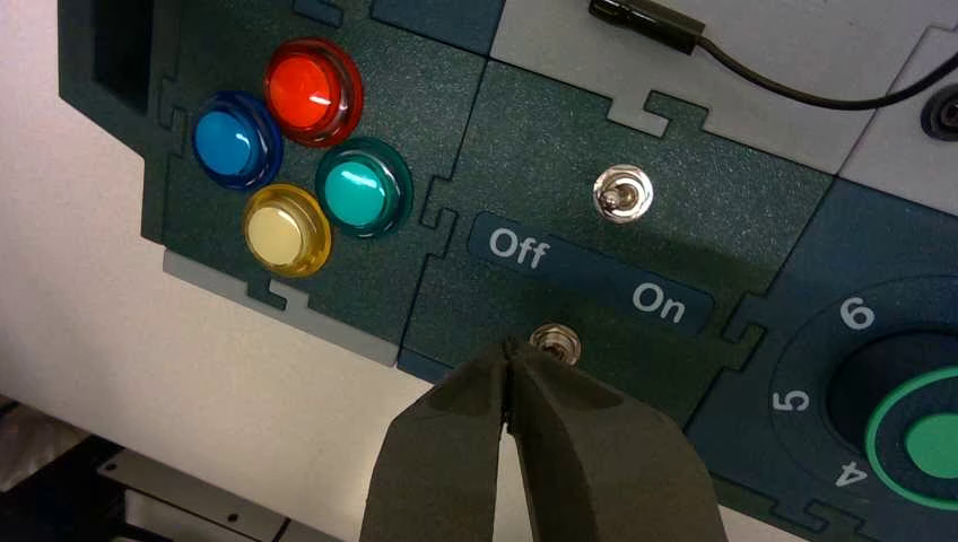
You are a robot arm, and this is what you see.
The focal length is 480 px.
Query: Quick check: width of the top switch @ x=621, y=193, in inches?
Result: 0.7 inches
